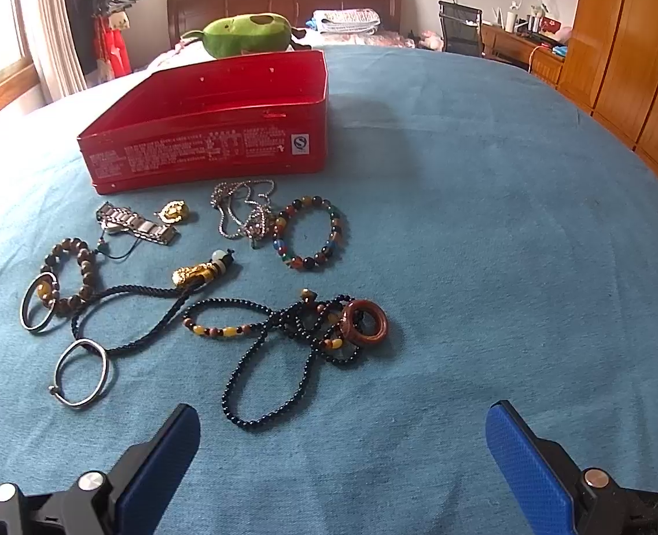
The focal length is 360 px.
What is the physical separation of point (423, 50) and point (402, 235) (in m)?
0.73

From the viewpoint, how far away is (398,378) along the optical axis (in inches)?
7.30

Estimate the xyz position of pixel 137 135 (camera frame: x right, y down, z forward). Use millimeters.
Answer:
(-173, -123, 274)

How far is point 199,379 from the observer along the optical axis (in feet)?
0.60

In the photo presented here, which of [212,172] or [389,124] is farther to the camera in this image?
[389,124]

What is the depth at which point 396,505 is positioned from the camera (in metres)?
0.14

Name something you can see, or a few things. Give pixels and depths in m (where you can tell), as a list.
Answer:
- wooden bead bracelet [70,273]
- multicolour bead bracelet [309,235]
- gold charm [190,275]: 0.231 m
- silver chain [241,209]
- open red tin box [209,146]: 0.291 m
- red ring [348,322]

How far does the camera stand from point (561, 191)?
321 millimetres

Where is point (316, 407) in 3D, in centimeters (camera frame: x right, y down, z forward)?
(-0.7, 7.3, 17.6)

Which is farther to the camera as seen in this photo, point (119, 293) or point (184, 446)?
point (119, 293)

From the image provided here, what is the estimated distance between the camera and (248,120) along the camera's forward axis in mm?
277

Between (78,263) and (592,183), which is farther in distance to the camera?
(592,183)

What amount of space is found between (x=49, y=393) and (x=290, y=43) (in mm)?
725

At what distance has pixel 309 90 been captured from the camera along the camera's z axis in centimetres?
46.2

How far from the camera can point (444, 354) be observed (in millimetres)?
195

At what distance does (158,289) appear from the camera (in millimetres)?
222

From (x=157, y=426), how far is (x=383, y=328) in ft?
0.46

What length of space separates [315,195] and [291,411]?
7.15 inches
